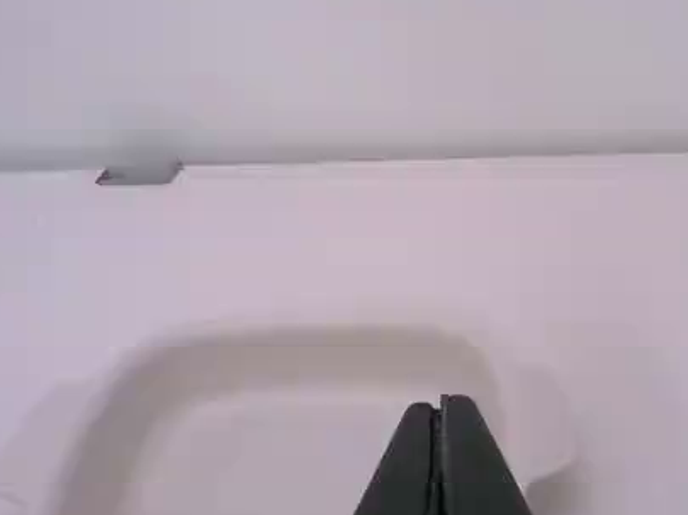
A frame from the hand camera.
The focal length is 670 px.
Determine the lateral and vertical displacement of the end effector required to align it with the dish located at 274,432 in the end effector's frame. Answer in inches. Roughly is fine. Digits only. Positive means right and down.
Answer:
[-3, 7]
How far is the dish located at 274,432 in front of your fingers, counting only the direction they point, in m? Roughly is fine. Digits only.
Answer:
0.17
